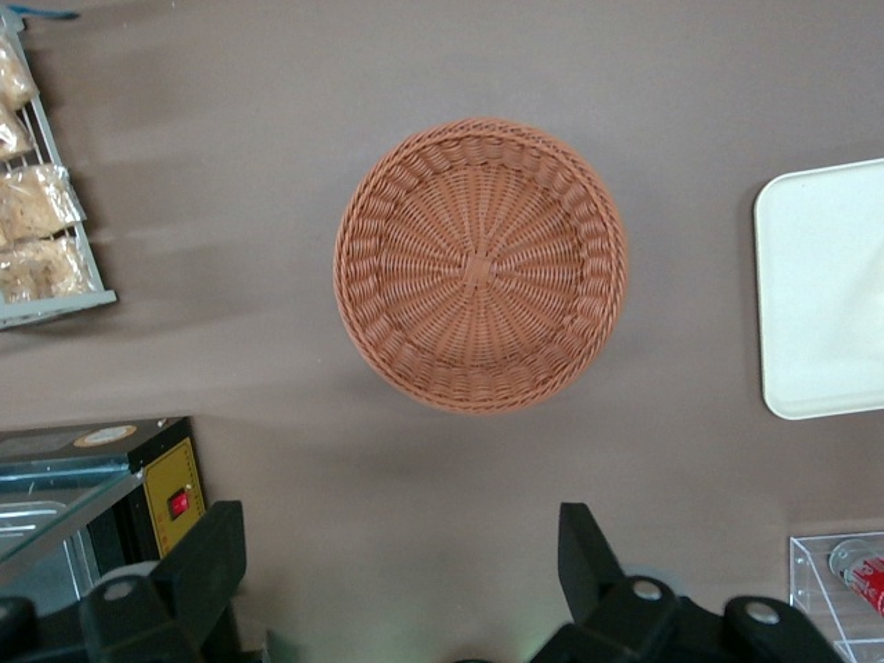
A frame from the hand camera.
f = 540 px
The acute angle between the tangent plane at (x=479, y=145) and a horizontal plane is 62 deg.
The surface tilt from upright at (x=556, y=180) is 31 deg.
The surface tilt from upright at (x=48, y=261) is 79 deg.
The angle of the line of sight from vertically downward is 11 deg.
